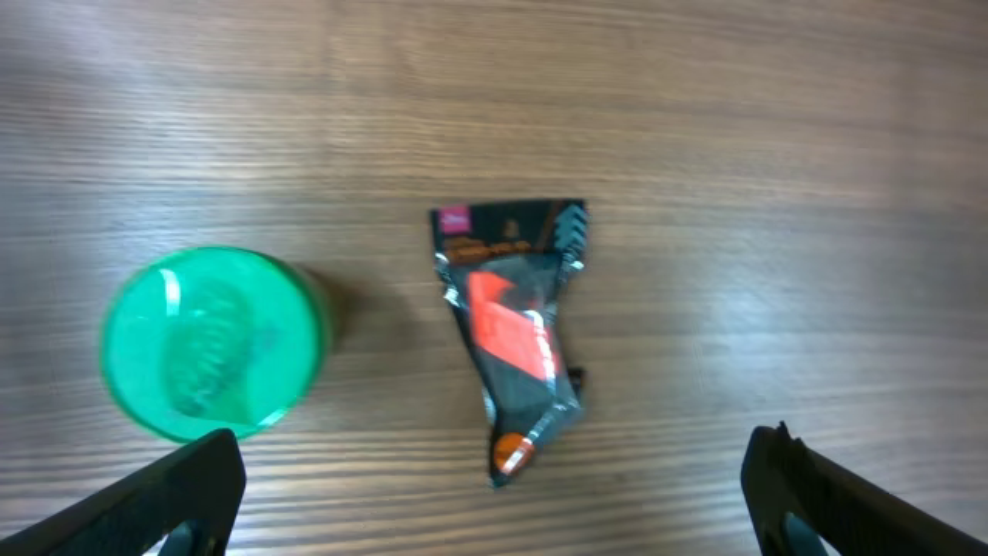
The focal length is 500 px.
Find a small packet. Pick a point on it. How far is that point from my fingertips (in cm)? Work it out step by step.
Where the fingertips would meet: pixel (489, 457), depth ≈ 9.5 cm
Small packet: pixel (510, 246), depth ≈ 25.9 cm
Ahead = object depth - fingertip depth = 25.9 - 9.5 = 16.4 cm
Right of the fingertips ≈ 0.9 cm
Down from the fingertips ≈ -5.1 cm
Total distance = √(ahead² + right² + down²) = √(16.4² + 0.9² + (-5.1)²) = 17.2 cm
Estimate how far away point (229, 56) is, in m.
0.24
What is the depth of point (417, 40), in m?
0.27
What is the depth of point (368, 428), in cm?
25.4
